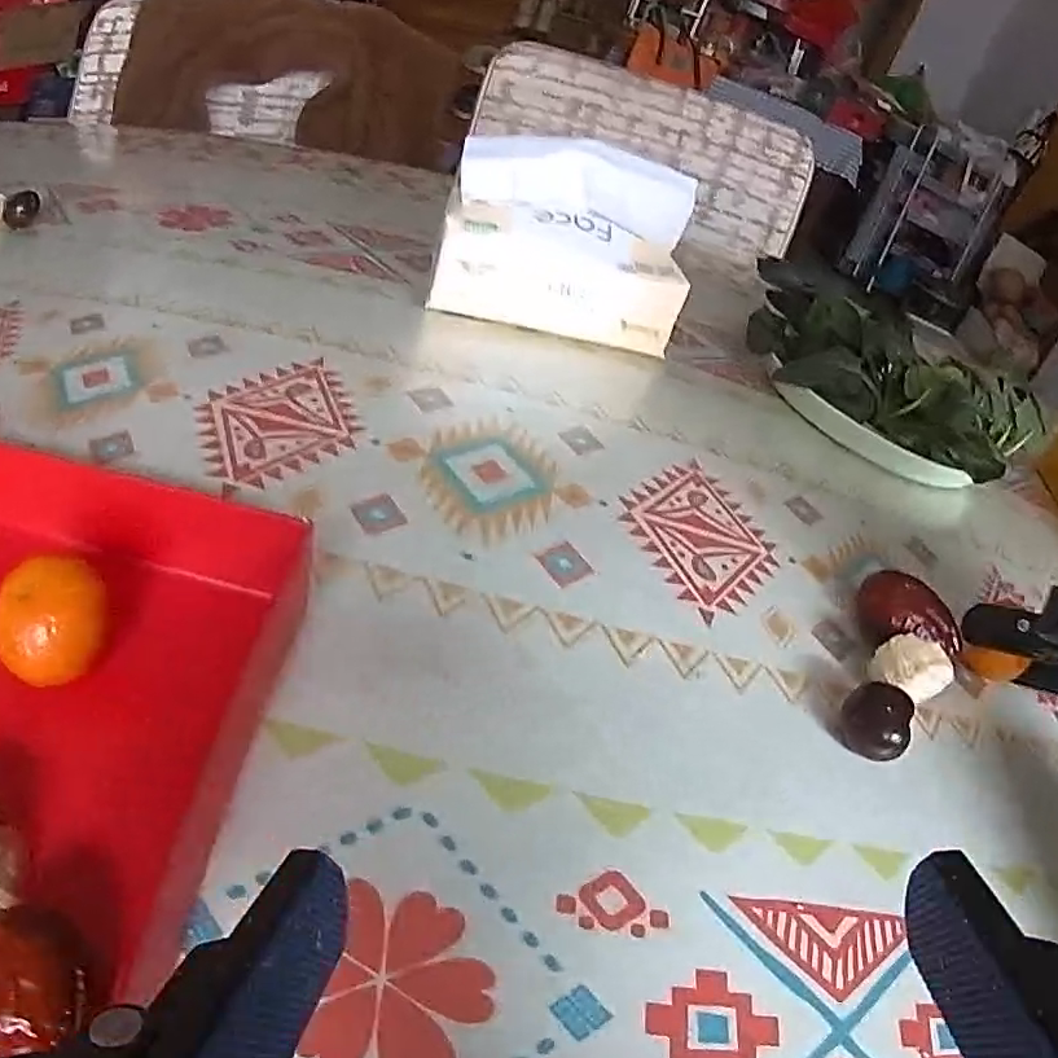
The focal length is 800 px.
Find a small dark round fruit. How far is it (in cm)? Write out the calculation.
Pixel: (878, 710)
Edges: (870, 760), (881, 683)
Apparent size = √((881 − 870)² + (760 − 683)²) = 78 px
True size ≈ 2.7 cm
Distance = focal length × true size / apparent size = 800 × 2.7 / 78 = 27.7 cm
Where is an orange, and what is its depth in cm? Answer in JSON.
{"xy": [51, 600], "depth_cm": 16.6}
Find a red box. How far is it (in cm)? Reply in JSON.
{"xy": [152, 758], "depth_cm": 18.0}
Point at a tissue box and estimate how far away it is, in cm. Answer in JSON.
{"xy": [583, 277], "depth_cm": 39.2}
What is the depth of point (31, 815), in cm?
15.5
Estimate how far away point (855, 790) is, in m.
0.263
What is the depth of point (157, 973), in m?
0.136
